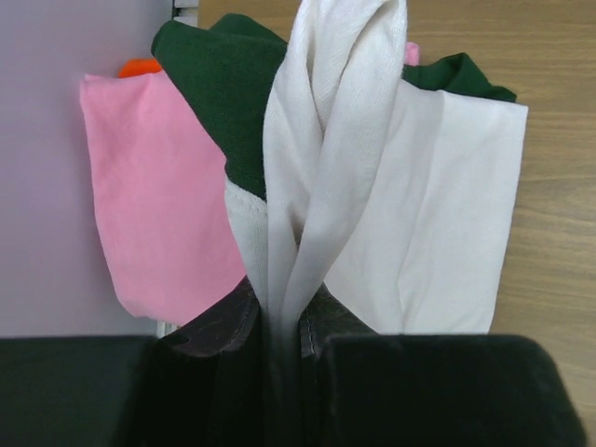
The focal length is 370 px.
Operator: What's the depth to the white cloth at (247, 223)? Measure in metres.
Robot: Estimated at 0.110 meters.
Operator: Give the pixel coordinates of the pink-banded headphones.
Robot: The camera can't see the pink-banded headphones from here.
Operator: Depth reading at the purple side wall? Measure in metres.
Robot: Roughly 0.279 meters.
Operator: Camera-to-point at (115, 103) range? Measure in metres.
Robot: The depth is 0.291 meters.
